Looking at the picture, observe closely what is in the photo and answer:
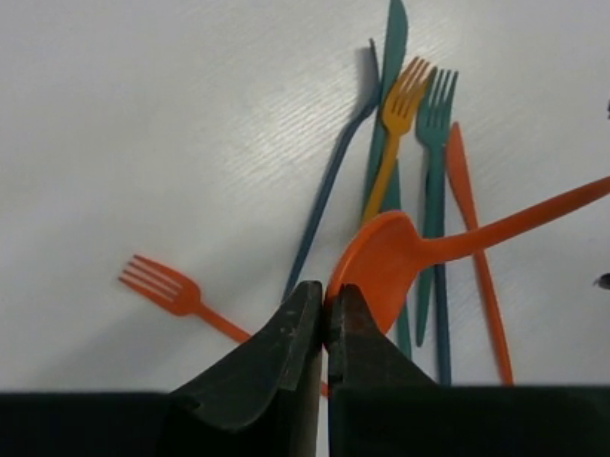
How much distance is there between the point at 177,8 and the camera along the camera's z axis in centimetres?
33.7

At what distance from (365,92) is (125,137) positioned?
0.145 meters

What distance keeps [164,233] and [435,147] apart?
0.175 metres

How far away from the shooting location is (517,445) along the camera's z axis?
0.031m

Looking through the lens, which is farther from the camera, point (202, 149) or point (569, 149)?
point (569, 149)

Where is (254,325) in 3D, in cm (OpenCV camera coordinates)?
(-3.0, 5.9, 35.5)

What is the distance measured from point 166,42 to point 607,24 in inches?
11.58

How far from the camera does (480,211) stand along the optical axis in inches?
14.87

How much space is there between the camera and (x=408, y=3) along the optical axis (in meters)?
0.360

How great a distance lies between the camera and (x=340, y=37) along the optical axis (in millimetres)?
354

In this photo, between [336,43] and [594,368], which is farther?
[594,368]

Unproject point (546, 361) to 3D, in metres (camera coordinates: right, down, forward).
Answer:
(0.169, 0.093, 0.391)

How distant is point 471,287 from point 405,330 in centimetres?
5.3

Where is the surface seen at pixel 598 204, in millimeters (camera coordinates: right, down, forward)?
(206, -17, 391)

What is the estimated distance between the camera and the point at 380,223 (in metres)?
0.141

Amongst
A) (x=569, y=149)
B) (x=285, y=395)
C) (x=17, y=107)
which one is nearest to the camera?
(x=285, y=395)

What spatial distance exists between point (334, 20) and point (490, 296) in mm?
203

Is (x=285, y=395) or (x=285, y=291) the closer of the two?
(x=285, y=395)

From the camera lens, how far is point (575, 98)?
0.384 metres

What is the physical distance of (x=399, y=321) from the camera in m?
0.370

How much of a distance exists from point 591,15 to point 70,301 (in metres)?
0.381

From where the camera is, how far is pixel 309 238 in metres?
0.354

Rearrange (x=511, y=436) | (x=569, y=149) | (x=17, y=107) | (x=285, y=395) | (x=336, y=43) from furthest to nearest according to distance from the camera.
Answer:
(x=569, y=149) → (x=336, y=43) → (x=17, y=107) → (x=285, y=395) → (x=511, y=436)
